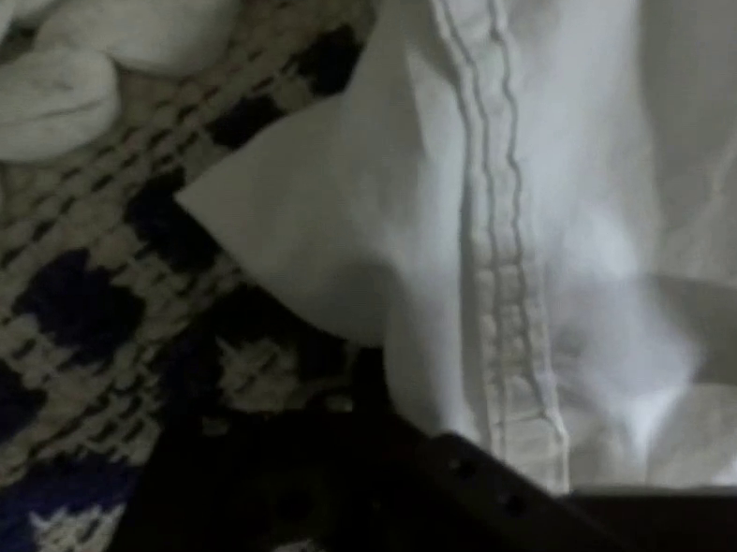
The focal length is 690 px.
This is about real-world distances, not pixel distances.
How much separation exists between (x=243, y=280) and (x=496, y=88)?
58 mm

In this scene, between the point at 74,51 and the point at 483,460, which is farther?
the point at 74,51

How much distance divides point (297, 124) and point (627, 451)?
9.1 centimetres

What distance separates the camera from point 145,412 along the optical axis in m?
0.13

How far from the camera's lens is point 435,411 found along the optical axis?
0.403 ft

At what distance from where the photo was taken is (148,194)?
0.412 ft

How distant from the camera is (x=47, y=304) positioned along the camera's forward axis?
125 millimetres

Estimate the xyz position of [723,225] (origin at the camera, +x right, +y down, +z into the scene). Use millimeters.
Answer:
(72, -10, 131)

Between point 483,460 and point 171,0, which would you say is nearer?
point 483,460

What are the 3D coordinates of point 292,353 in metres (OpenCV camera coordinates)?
(-0.014, 0.015, 0.135)

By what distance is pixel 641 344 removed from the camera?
5.22 inches

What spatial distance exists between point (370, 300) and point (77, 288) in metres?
0.05

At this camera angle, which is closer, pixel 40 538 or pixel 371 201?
pixel 371 201

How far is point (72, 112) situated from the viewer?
121mm

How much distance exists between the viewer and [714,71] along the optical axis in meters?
0.13

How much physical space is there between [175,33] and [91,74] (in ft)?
0.05

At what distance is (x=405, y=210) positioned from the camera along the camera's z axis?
10.9cm

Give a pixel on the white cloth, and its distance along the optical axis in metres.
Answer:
(607,155), 0.128 metres
